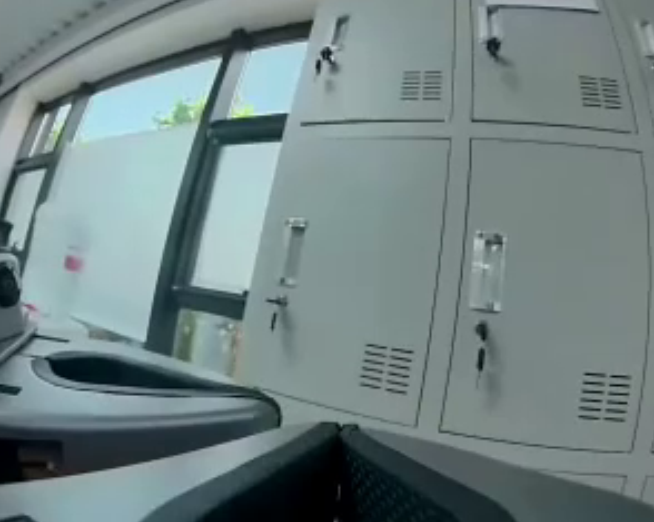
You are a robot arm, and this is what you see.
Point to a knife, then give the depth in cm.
I can't find the knife in this picture.
